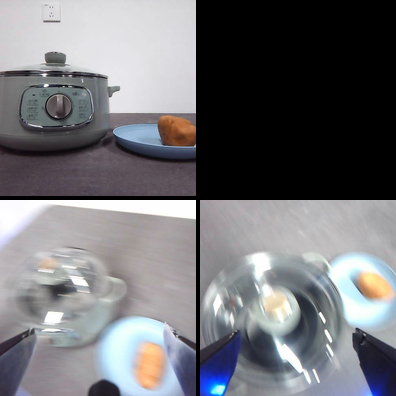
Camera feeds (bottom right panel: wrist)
Q1. I want to know how far the potato @ column 376, row 285 is from the camera.
A1. 18.2 inches

Q2. Judging from the image, how far is pixel column 367, row 322 from pixel column 304, row 205?
A2. 15.7 inches

Q3. Is pixel column 214, row 340 at a shallower depth than pixel column 262, row 224? Yes or no?
A3. yes

Q4. Could you work out the distance between the lid @ column 272, row 321 and the potato @ column 376, row 285?
A4. 11.2 inches

Q5. Guess how far the lid @ column 272, row 321 is from the lens.
A5. 11.7 inches

Q6. Determine the distance from pixel column 214, row 340 to pixel column 386, row 356.
A6. 12.1 inches

Q7. Which has the larger depth value, pixel column 304, row 205 or pixel column 386, row 356?
A7. pixel column 304, row 205

Q8. how far is pixel column 365, row 258 from pixel column 262, row 224 in real life
A8. 12.2 inches

